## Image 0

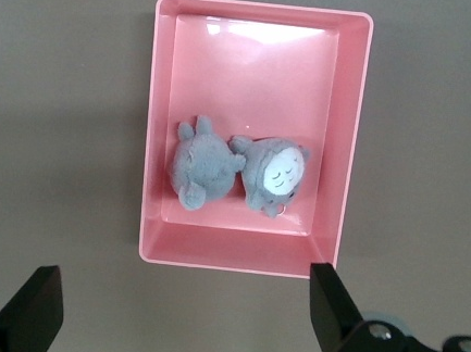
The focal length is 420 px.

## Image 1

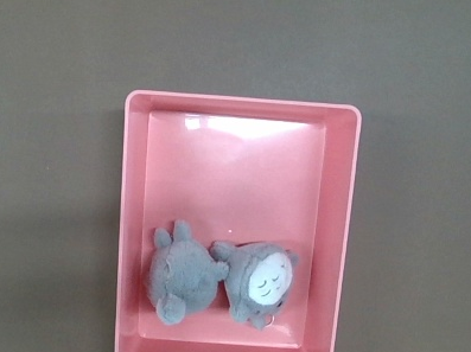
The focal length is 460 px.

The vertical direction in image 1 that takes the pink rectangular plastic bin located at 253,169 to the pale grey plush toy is down.
